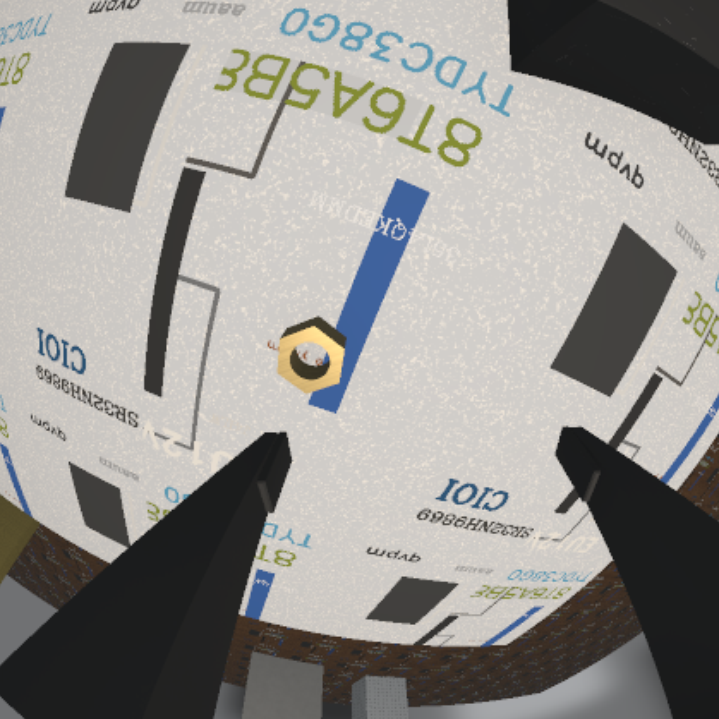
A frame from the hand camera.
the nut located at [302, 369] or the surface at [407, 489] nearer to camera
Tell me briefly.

the nut located at [302, 369]

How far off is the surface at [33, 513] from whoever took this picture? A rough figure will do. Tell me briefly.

Roughly 28 cm.

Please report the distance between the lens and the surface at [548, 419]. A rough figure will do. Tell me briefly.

20 cm or so.

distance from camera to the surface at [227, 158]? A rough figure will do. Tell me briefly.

Approximately 15 cm.

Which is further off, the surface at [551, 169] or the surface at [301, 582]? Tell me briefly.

The surface at [301, 582].

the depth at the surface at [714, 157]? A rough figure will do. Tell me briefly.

Roughly 12 cm from the viewpoint.

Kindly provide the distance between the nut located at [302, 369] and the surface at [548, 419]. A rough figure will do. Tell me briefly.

About 16 cm.

